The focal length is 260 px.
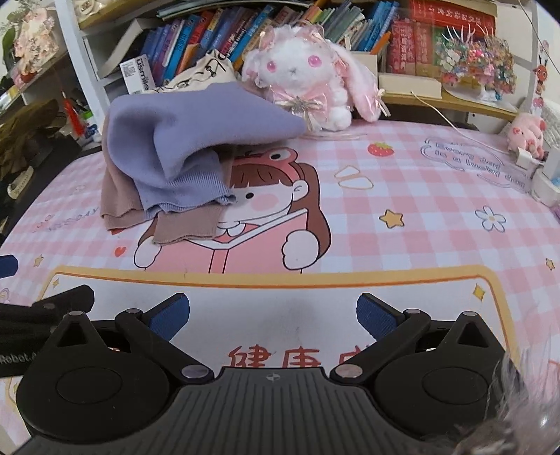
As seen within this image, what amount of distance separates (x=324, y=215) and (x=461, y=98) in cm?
40.8

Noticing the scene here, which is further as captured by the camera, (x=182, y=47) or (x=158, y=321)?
(x=182, y=47)

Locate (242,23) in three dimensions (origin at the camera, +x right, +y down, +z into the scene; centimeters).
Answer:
(-5.3, -39.3, 37.2)

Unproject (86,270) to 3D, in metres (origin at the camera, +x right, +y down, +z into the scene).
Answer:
(-0.219, 0.044, 0.254)

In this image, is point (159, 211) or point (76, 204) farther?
point (76, 204)

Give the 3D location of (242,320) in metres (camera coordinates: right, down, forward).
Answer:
(-0.021, 0.066, 0.191)

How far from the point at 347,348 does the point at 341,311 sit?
0.030m

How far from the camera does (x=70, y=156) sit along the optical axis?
1.835 feet

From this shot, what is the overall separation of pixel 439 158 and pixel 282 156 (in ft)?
0.726

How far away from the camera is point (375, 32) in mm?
347

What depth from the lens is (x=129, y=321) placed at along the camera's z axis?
0.077 m

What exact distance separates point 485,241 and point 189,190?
317mm

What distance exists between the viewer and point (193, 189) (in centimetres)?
27.3

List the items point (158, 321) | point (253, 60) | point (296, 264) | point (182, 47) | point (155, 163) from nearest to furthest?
point (158, 321), point (296, 264), point (155, 163), point (253, 60), point (182, 47)

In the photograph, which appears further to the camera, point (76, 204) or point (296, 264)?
point (76, 204)

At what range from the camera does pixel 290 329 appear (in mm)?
180

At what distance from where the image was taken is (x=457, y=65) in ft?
1.035

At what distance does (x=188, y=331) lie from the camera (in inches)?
7.42

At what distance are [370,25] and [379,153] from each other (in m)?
0.279

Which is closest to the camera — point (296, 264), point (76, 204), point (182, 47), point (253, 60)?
point (296, 264)

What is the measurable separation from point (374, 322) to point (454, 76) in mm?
511

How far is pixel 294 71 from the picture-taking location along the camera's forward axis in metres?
0.310

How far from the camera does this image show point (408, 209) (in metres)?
0.241
